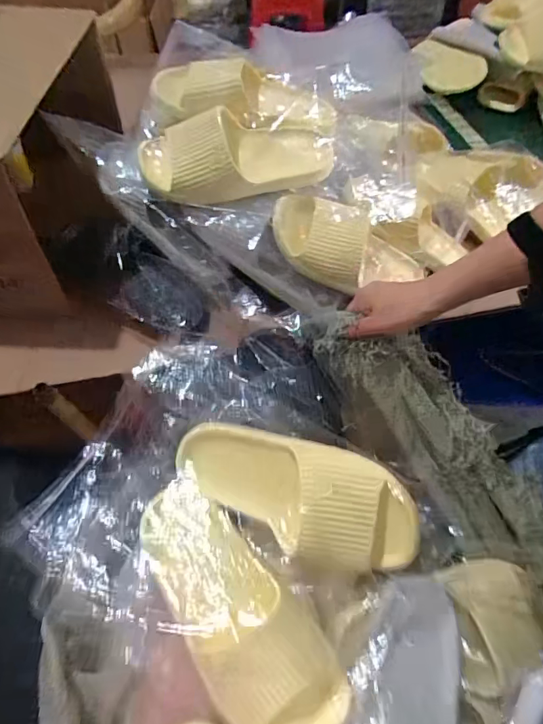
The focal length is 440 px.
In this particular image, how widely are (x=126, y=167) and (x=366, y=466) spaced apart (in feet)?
1.561

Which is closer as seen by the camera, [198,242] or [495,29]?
[198,242]

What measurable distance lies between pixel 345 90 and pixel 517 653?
2.195 ft

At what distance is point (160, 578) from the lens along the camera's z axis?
411 millimetres

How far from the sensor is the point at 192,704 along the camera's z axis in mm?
481

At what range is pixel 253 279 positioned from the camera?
62.5 centimetres

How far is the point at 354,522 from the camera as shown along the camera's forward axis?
0.431 m

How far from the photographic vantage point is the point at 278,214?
0.582m

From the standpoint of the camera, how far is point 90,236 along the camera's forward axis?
63.3 centimetres

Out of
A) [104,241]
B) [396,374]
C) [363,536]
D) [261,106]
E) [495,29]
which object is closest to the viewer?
[363,536]

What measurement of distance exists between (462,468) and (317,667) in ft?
0.820

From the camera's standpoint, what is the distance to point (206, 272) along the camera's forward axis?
2.016ft

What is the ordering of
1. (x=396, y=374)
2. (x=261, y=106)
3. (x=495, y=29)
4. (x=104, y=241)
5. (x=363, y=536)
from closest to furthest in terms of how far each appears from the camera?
(x=363, y=536) → (x=396, y=374) → (x=261, y=106) → (x=104, y=241) → (x=495, y=29)

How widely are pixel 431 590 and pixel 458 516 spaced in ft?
0.308

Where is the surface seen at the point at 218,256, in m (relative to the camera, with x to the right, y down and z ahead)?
(-0.074, -0.147, 0.609)

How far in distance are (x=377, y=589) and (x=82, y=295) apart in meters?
0.529

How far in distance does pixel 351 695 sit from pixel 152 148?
637 millimetres

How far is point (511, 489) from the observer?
0.501 m

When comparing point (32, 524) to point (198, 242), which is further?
point (198, 242)

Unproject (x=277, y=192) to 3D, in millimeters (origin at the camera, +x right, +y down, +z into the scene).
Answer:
(7, -231, 594)

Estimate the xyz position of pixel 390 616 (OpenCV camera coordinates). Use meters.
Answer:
(0.118, 0.250, 0.448)

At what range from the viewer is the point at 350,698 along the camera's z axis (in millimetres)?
404

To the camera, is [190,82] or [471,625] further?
[190,82]
